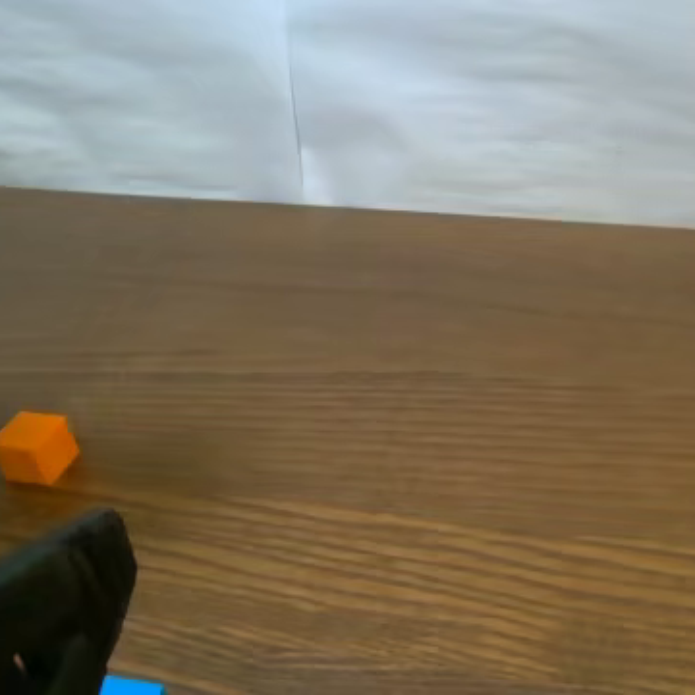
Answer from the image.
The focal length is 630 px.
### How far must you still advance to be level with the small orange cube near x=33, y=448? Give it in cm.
The small orange cube near x=33, y=448 is 17.9 cm ahead.

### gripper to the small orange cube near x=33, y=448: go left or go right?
Pretty sure it's left.

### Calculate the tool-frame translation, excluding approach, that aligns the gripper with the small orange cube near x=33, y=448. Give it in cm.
You'd move 20.6 cm left and 11.8 cm down.

